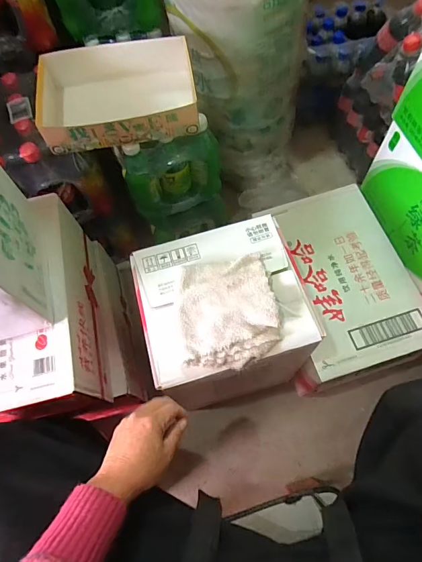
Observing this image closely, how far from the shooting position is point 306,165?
1.27 metres

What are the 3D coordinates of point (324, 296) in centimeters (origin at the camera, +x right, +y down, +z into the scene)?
(23.1, 3.2, 76.9)

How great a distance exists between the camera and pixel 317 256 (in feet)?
2.66

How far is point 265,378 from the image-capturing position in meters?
0.83

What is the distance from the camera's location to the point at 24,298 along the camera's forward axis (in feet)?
1.61

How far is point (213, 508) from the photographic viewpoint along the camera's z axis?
17.80 inches

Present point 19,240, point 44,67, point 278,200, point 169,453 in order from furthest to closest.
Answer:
point 278,200 → point 44,67 → point 19,240 → point 169,453

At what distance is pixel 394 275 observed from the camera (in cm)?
79.5

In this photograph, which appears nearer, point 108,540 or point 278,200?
point 108,540

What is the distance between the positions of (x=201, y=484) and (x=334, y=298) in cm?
49.7

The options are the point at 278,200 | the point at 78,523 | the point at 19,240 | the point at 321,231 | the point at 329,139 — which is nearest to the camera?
the point at 78,523

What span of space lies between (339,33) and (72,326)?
1236 millimetres

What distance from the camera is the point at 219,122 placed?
3.046 ft

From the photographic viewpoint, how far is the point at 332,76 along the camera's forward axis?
3.836ft

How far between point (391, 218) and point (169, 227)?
51.0 centimetres

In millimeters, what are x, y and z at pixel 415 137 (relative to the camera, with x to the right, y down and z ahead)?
(355, -250, 652)

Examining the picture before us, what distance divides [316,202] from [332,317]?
0.28 m

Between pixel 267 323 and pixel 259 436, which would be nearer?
pixel 267 323

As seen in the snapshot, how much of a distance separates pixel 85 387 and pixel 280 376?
43.1cm

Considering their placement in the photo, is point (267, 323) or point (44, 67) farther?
point (44, 67)

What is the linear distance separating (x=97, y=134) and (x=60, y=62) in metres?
0.18

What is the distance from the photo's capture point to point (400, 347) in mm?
732

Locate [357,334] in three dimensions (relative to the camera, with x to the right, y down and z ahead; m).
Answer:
(0.285, 0.105, 0.730)
